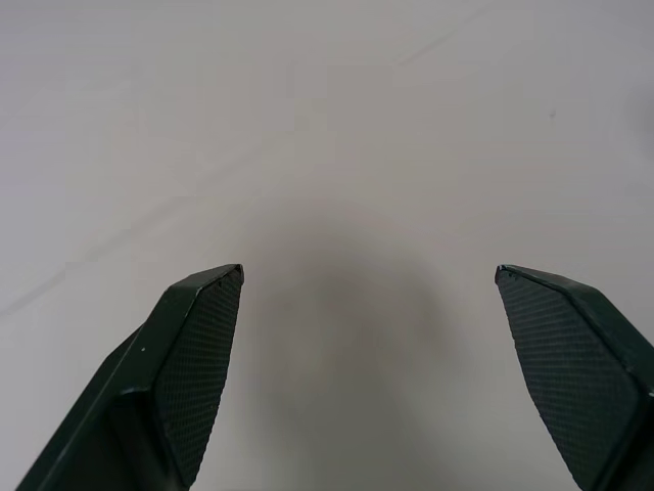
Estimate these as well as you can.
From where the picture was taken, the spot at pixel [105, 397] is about 5.7 cm away.
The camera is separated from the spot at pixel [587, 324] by 6.8 cm.
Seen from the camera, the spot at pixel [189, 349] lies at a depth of 6.9 cm.
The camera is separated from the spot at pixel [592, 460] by 6.7 cm.
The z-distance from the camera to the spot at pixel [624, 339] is 6.4 cm.
